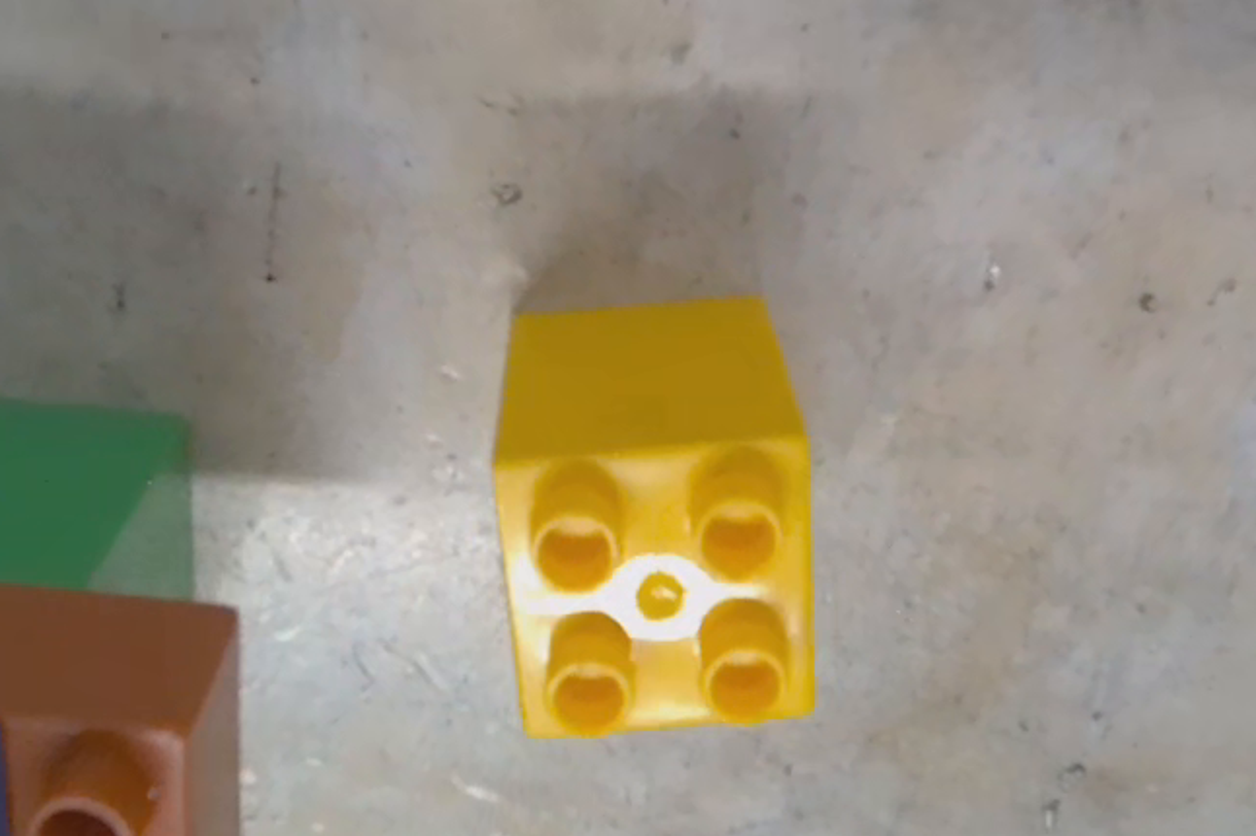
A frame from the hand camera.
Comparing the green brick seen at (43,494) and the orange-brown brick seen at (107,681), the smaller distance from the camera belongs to the orange-brown brick.
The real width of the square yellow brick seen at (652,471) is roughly 1.2 inches.
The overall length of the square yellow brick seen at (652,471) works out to 1.8 inches.
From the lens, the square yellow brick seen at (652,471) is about 5.1 inches away.
